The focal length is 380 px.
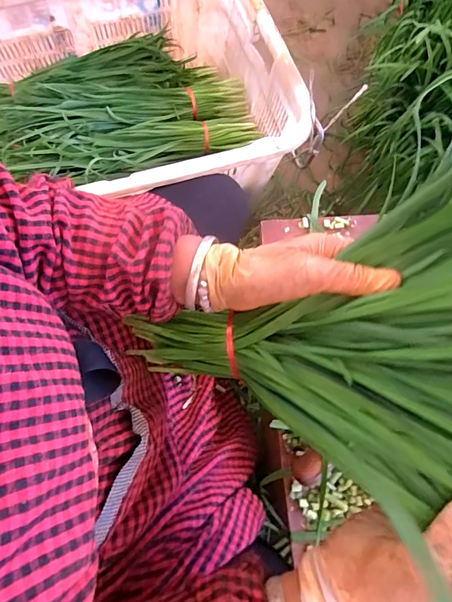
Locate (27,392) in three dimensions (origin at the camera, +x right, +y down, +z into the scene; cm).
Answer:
(-12.2, 5.2, 22.9)

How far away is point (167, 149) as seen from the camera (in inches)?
28.22

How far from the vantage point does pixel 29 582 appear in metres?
0.212

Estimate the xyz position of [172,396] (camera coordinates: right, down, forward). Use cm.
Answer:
(-7.9, 12.2, 54.6)

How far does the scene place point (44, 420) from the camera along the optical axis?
237 millimetres

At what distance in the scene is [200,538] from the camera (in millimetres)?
433

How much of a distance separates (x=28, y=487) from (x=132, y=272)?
0.495 ft

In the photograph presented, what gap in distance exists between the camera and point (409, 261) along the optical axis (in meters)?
0.289

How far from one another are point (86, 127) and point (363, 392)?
0.657 m

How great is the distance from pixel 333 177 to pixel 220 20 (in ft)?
1.587

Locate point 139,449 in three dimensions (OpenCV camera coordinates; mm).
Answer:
(-80, 125, 353)

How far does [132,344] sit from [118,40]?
2.440 feet

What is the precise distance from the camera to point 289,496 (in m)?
0.517

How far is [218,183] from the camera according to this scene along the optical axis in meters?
0.589

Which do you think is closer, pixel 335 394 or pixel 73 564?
pixel 73 564

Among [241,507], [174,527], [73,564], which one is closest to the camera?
[73,564]

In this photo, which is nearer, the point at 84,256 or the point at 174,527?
the point at 84,256

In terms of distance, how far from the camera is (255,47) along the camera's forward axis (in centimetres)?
71.2

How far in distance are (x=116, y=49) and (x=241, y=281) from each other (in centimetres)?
78.7

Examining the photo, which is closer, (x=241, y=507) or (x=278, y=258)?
(x=278, y=258)

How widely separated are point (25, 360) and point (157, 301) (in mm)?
108

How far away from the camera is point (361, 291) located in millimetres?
288

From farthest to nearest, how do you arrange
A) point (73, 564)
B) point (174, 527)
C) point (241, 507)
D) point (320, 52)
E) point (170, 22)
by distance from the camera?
point (320, 52)
point (170, 22)
point (241, 507)
point (174, 527)
point (73, 564)
